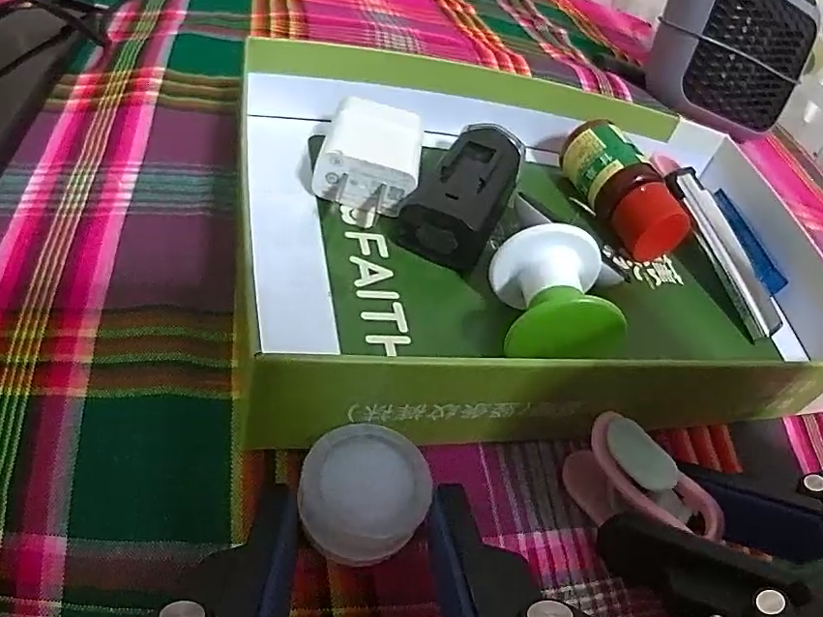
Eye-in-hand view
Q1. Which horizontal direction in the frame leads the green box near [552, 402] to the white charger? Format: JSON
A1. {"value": "left"}

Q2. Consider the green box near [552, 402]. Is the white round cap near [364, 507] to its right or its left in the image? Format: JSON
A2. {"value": "left"}

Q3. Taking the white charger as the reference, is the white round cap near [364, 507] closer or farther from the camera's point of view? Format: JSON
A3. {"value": "closer"}

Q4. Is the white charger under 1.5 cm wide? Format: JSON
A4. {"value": false}

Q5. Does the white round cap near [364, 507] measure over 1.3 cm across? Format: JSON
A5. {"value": true}

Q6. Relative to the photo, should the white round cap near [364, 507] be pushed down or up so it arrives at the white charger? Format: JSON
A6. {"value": "up"}

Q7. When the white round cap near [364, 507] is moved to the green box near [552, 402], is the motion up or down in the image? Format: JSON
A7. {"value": "up"}

